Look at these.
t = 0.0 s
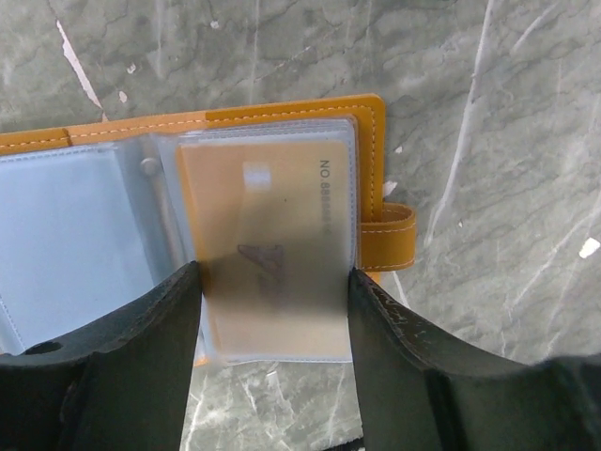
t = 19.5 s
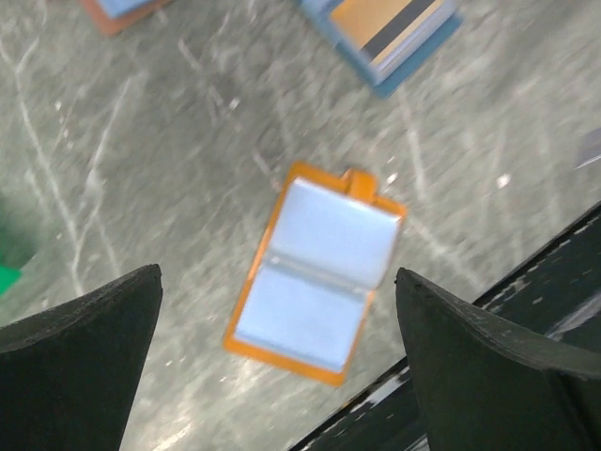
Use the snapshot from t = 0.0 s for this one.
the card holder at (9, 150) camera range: 12.6 centimeters.
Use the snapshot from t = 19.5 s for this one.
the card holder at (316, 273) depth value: 32.4 centimeters.
